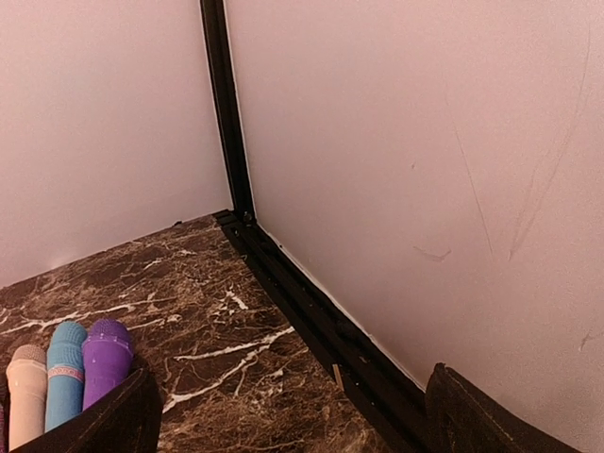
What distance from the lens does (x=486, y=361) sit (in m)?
0.177

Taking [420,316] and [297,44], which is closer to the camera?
[420,316]

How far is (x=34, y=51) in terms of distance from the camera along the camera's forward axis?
0.318 metres

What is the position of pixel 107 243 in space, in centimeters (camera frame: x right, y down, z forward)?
(-31.8, 2.7, 49.1)

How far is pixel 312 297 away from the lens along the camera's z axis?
1.196 ft

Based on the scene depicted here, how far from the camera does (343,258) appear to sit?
0.321m

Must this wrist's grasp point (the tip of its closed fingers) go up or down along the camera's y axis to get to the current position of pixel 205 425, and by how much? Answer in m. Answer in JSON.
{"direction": "down", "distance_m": 0.101}

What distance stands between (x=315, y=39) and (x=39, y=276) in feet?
1.697

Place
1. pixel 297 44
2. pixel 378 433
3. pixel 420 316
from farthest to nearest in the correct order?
pixel 297 44 > pixel 420 316 > pixel 378 433

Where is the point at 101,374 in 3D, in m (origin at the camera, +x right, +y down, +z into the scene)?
(-0.157, 0.120, 0.214)

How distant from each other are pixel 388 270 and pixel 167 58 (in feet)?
1.429

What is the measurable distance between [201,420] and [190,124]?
0.429 metres

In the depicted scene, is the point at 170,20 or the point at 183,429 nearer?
the point at 183,429

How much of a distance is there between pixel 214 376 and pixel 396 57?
0.283 metres

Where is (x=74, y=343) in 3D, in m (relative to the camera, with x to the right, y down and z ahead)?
(-0.205, 0.109, 0.241)

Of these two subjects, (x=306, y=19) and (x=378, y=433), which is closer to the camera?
(x=378, y=433)

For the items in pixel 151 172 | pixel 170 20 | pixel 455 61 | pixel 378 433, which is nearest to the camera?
pixel 455 61

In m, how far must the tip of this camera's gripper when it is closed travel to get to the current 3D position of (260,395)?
0.167

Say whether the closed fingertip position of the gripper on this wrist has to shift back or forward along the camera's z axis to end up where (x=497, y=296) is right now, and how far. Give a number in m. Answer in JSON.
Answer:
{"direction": "forward", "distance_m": 0.068}

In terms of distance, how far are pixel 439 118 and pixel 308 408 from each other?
8.74 inches

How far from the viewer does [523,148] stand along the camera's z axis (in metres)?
0.126

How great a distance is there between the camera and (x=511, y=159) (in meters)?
0.135

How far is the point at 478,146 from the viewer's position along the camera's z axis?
151 millimetres

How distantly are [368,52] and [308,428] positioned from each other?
0.898 ft

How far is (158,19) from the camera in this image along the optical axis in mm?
392

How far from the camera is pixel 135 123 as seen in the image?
1.459ft

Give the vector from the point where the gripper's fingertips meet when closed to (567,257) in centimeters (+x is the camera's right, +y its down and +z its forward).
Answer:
(13.3, -3.8, 2.4)
